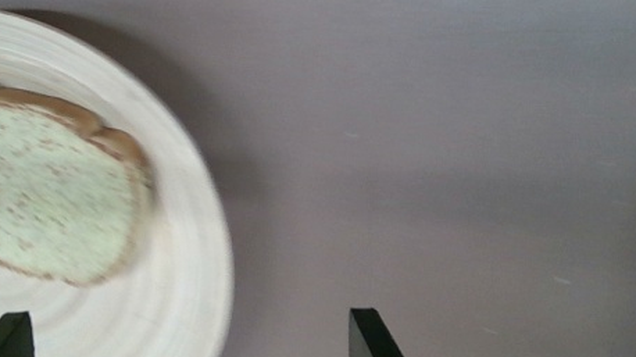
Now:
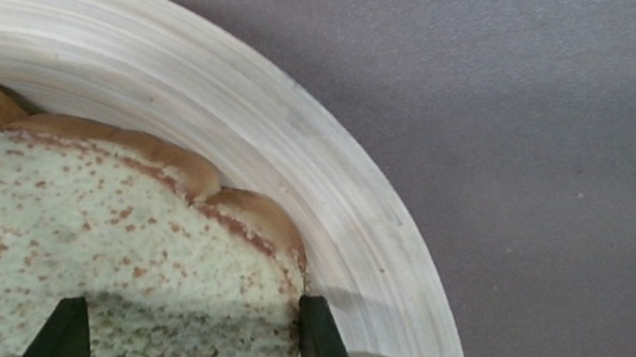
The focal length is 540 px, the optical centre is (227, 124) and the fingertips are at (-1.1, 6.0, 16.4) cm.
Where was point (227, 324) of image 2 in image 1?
[103, 199]
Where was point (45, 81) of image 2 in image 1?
[1, 70]
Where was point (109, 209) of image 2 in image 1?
[38, 139]
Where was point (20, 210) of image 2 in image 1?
out of view
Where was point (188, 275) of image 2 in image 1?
[81, 173]
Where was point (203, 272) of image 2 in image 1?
[89, 172]
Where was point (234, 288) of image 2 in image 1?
[105, 180]
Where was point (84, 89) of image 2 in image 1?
[22, 75]
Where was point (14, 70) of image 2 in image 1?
out of view
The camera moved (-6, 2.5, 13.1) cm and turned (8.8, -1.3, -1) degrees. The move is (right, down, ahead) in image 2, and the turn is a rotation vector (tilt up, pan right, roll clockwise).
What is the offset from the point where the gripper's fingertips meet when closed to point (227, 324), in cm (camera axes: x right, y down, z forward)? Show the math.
Same point in image 1: (103, 199)
Lens distortion: small
With the camera's turn undone = (103, 199) rotated by (-8.8, 1.3, 1) degrees = (110, 283)
Disparity in x = 110 - 227 = -117 px
Pixels from centre = 110 - 227 = -117 px
Depth = (focal length * move right - pixels from centre * move ahead) / disparity = (540 * (-6) - (-117) * 13.1) / (-117) = (-3240 - (-1532.7)) / (-117) = -1707.3 / (-117) = 14.6 cm
Right of the camera = (x - centre x) * depth / focal length = (227 - 227) * 14.6 / 540 = 0.0 cm
Down from the camera = (y - centre y) * depth / focal length = (324 - 124) * 14.6 / 540 = 5.4 cm
From the fingertips = (right, down, depth) - fingertips = (0.0, 5.4, 14.6) - (-1.1, 6.0, 16.4) = (1.1, -0.6, -1.8) cm
Between the fingers? yes
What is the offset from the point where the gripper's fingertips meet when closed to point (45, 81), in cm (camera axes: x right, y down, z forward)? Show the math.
Same point in image 1: (1, 70)
Lens distortion: small
With the camera's turn undone = (1, 70) rotated by (-8.8, 1.3, 1) degrees = (16, 149)
Disparity in y = 149 - 81 = 68 px
Pixels from centre = 149 - 124 = 25 px
Depth = (focal length * move down - pixels from centre * move ahead) / disparity = (540 * 2.5 - 25 * 13.1) / 68 = (1350 - 327.5) / 68 = 1022.5 / 68 = 15.0 cm
Right of the camera = (x - centre x) * depth / focal length = (45 - 227) * 15.0 / 540 = -5.1 cm
Down from the camera = (y - centre y) * depth / focal length = (81 - 124) * 15.0 / 540 = -1.2 cm
From the fingertips = (right, down, depth) - fingertips = (-5.1, -1.2, 15.0) - (-1.1, 6.0, 16.4) = (-4.0, -7.2, -1.4) cm
Between the fingers? no
